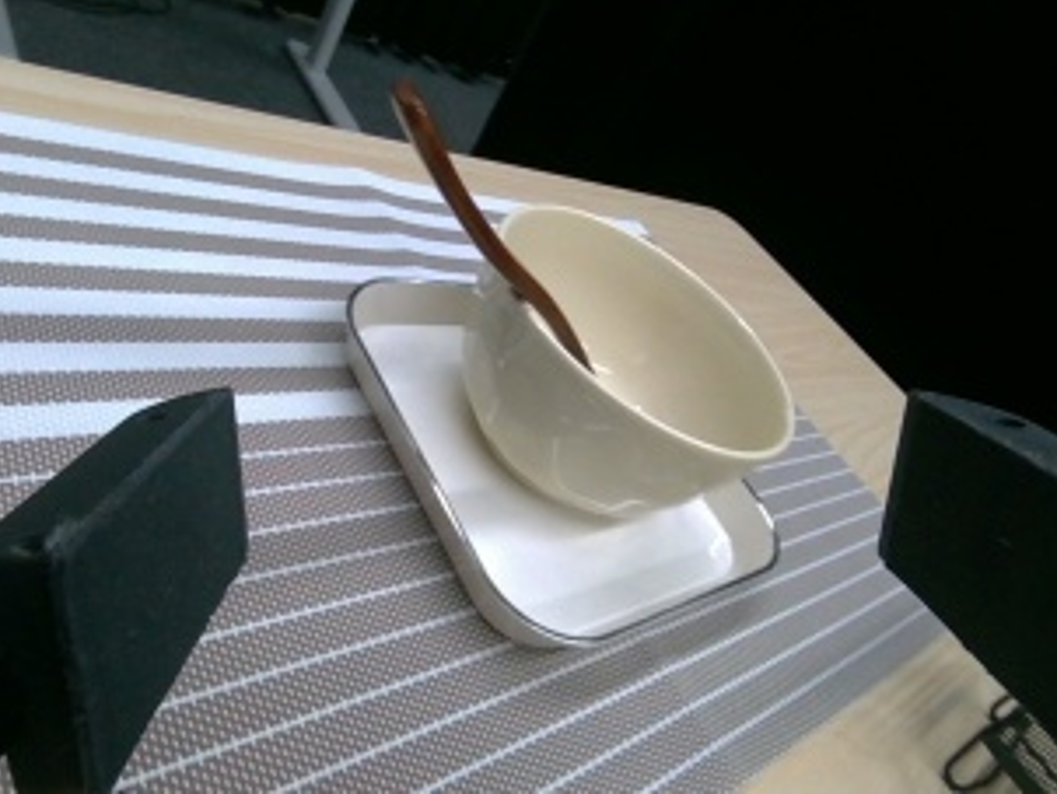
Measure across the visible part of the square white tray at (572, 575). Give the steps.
Real size ≈ 14.3 cm
Edges: (352, 366), (683, 601)
Apparent size = √((683 − 352)² + (601 − 366)²) = 406 px
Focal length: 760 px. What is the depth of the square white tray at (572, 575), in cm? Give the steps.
Distance = focal length × real size / apparent size = 760 × 14.3 / 406 = 26.8 cm
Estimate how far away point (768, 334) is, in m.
0.503
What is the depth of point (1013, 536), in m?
0.078
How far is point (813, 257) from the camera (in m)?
1.468
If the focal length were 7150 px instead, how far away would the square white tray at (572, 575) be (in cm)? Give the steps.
Distance = focal length × real size / apparent size = 7150 × 14.3 / 406 = 251.8 cm
